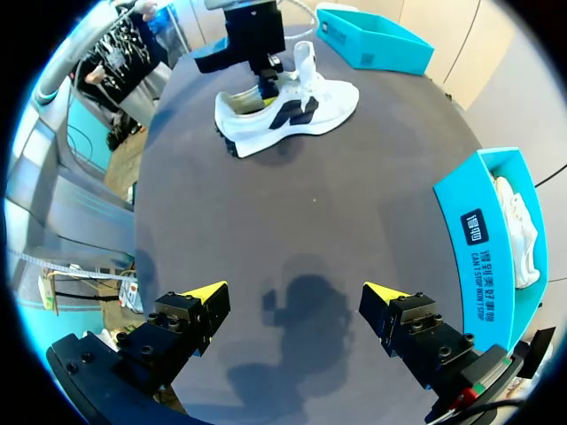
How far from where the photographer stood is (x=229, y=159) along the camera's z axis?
0.332 metres

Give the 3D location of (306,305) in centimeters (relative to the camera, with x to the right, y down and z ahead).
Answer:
(1.5, 13.3, 26.0)

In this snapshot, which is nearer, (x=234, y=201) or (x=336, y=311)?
(x=336, y=311)

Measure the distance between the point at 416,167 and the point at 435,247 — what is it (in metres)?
0.161

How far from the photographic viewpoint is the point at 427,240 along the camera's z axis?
0.899ft

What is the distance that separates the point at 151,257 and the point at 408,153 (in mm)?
567

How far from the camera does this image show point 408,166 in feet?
1.023

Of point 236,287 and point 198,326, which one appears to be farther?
point 236,287

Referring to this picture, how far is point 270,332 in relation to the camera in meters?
0.251

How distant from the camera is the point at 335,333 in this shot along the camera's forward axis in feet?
0.806

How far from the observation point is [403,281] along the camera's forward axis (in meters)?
0.260

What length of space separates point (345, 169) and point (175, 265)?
0.355 meters

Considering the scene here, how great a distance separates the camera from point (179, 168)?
33.7cm

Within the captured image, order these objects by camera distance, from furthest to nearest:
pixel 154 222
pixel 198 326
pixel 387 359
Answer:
1. pixel 154 222
2. pixel 387 359
3. pixel 198 326

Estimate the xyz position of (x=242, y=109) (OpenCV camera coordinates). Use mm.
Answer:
(-99, -200, 291)

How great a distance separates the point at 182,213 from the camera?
1.013ft

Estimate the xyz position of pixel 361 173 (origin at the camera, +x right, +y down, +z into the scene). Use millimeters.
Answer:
(117, -80, 312)

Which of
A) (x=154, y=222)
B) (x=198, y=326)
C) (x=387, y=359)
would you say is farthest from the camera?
(x=154, y=222)

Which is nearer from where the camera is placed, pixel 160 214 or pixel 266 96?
pixel 266 96

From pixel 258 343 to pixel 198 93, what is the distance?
0.641 m

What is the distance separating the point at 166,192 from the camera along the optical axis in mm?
323

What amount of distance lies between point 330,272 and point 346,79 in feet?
1.571

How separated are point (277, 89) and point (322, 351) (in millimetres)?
410
